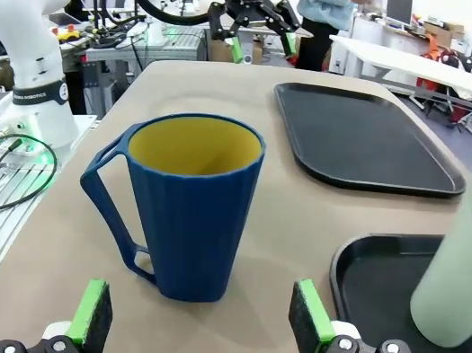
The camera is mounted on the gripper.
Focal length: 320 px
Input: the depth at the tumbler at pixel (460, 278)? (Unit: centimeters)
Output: 15.4 centimeters
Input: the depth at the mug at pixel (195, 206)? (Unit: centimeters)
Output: 15.9 centimeters
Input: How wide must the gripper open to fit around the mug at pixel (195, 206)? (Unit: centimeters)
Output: 10.1 centimeters
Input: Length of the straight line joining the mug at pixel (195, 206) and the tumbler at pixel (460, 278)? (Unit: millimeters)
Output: 176 millimeters
